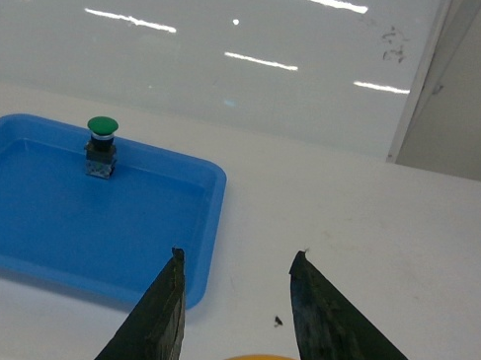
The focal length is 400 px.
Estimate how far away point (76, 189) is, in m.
0.503
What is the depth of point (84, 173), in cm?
53.2
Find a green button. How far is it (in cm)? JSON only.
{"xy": [103, 126], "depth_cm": 49.4}
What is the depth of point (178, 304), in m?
0.083
